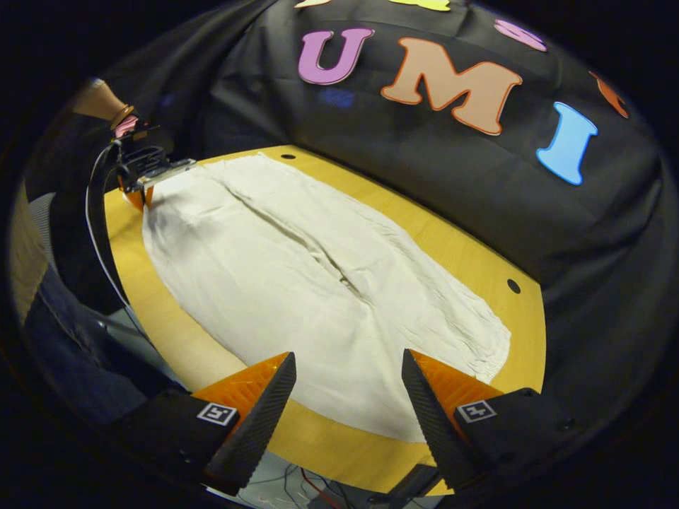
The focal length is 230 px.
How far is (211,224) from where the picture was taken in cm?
35.8

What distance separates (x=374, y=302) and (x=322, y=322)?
83mm

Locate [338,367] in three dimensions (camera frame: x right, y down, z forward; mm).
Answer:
(-2, 143, 225)

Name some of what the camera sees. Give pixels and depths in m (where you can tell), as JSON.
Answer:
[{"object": "table", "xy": [320, 431]}, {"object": "wristband", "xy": [121, 116]}, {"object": "black cloth wall", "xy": [462, 212], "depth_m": 0.584}, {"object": "trousers", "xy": [292, 283], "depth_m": 0.304}]

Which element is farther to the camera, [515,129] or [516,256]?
[516,256]

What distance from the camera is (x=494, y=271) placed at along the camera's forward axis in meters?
0.51

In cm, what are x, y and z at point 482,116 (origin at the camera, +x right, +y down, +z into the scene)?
(34.3, -39.1, 37.2)

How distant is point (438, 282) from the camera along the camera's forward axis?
1.189 ft

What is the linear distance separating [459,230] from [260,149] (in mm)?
726

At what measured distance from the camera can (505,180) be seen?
452 mm

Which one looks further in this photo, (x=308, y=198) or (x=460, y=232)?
(x=460, y=232)

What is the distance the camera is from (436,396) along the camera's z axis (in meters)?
0.08

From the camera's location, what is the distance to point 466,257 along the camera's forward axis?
0.52m

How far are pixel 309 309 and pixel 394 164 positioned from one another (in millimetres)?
544

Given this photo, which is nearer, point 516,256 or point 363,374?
point 363,374

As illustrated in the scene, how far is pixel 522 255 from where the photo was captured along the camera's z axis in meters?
0.53

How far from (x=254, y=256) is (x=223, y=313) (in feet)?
0.38

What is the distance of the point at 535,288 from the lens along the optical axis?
50.5cm
